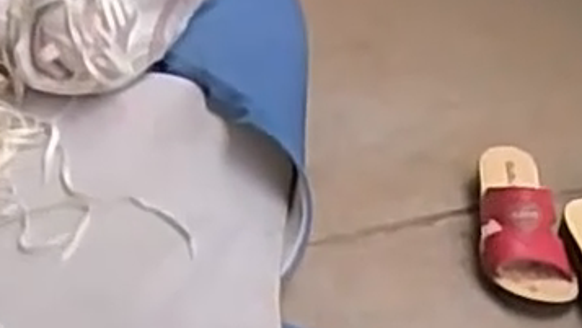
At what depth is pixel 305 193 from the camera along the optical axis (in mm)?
1091

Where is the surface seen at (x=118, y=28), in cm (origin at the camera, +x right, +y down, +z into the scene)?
(-18.8, -14.6, 121.1)

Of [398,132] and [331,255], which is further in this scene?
[398,132]

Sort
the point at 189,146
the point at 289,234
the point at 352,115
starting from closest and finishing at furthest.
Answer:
the point at 289,234 → the point at 189,146 → the point at 352,115

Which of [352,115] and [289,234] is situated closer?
[289,234]

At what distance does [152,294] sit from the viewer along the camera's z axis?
3.478ft

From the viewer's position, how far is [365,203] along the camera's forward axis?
46.84 inches

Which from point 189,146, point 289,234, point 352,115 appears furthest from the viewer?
point 352,115

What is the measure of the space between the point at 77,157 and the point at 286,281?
0.299m

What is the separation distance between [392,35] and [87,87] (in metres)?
0.486

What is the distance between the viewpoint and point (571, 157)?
1243 millimetres

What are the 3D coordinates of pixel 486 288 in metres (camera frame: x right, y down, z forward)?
(0.193, 0.122, 1.080)

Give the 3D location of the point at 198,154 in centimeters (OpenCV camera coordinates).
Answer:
(-9.9, -1.0, 117.5)

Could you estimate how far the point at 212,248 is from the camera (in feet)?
3.573

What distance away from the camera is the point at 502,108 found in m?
1.281

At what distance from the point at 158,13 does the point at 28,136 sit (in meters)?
0.196

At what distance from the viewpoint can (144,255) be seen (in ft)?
3.581

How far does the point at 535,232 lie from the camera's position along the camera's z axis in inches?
42.31

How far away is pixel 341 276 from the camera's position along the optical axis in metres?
1.112

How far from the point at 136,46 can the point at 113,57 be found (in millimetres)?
28

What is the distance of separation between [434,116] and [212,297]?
385 millimetres

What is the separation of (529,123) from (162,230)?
450 mm
